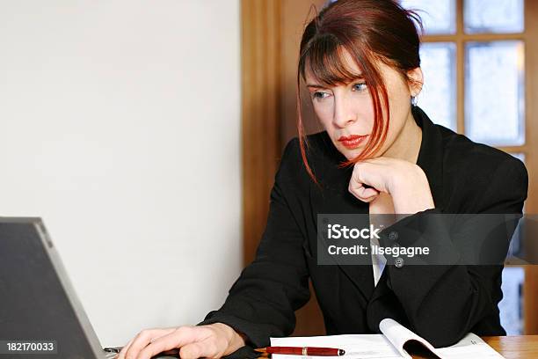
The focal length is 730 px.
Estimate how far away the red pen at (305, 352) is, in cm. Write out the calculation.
Edge pixels: (255, 349), (345, 352)
Actual size across the line of sight ≈ 13.5 cm
Size in pixels = sqrt((345 - 255)^2 + (352 - 349)^2) = 90 px
Distance = focal length * actual size / size in pixels = 730 * 13.5 / 90 = 109.5 cm
